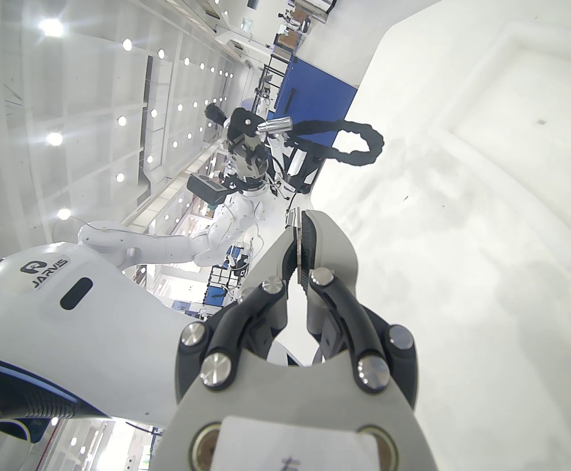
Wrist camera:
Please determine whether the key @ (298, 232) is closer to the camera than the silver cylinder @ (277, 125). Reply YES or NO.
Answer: YES.
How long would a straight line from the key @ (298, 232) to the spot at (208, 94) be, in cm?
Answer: 728.8 centimeters.
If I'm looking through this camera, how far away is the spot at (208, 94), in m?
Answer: 5.973 meters.
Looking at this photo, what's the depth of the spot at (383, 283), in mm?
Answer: 346 millimeters.
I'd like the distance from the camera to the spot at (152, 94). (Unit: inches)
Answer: 174.7 inches.
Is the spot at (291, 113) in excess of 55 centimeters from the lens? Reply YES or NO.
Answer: YES.
